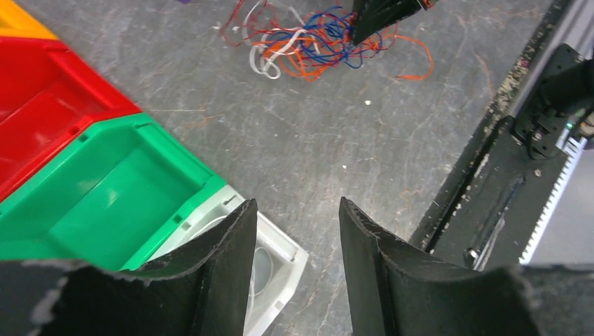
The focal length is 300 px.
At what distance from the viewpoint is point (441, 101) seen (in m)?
0.439

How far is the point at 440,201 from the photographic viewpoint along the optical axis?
16.17 inches

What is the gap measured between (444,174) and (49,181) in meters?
0.448

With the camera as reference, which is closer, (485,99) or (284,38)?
(284,38)

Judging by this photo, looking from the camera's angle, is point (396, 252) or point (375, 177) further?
point (375, 177)

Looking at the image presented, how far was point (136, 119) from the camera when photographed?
31.4 centimetres

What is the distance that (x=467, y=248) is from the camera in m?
0.401

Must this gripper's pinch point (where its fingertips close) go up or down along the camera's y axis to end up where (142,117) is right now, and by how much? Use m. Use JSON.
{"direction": "up", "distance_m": 0.073}

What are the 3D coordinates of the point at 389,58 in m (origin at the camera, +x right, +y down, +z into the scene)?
(0.128, -0.159, 0.437)

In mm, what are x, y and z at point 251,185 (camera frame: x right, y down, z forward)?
(-61, 21, 367)

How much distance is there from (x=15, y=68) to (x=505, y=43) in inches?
25.64

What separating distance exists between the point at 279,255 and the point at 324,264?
0.247 ft

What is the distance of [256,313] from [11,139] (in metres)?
0.325

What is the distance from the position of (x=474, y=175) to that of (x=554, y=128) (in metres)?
0.159

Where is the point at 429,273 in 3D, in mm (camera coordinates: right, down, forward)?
(27, 22, 64)

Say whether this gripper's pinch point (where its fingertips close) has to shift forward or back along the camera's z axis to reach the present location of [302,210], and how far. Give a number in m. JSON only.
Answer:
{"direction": "forward", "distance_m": 0.224}

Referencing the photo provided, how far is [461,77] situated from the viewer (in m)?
0.454

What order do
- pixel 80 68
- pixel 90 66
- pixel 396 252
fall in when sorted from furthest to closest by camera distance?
pixel 90 66
pixel 80 68
pixel 396 252

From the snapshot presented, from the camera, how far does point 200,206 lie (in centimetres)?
28.1

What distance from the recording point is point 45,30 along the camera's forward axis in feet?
1.060

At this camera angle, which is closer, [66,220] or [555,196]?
[66,220]

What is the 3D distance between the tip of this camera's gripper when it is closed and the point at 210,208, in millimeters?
165

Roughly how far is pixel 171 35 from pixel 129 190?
203mm

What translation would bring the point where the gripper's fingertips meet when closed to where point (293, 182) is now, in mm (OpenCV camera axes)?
(-8, -2, 228)

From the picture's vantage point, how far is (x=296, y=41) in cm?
40.6

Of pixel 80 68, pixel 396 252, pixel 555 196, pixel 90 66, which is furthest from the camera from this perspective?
pixel 555 196

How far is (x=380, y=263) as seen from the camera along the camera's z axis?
0.076 meters
